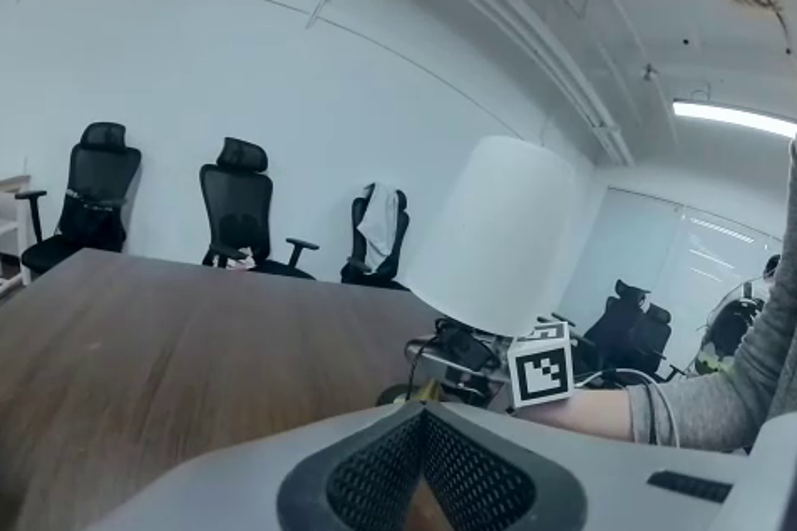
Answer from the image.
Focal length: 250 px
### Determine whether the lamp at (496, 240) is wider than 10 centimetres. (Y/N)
Y

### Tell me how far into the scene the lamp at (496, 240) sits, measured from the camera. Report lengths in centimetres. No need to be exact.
21 centimetres

